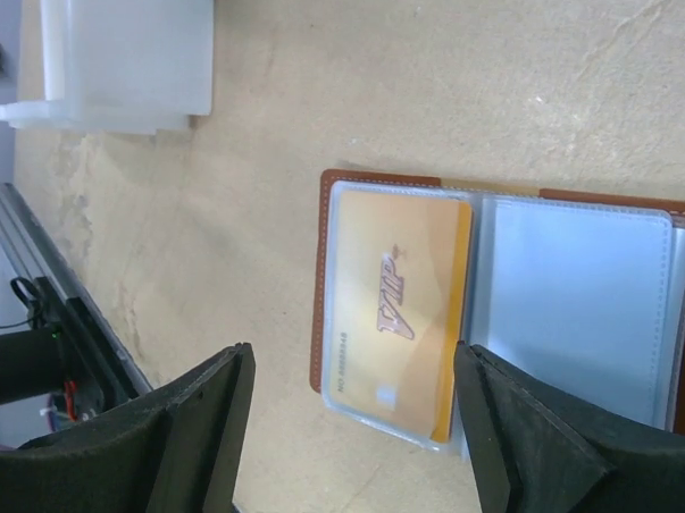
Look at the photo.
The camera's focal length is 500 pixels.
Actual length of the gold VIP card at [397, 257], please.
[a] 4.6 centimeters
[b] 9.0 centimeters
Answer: b
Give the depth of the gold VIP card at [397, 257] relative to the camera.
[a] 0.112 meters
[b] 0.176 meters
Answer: b
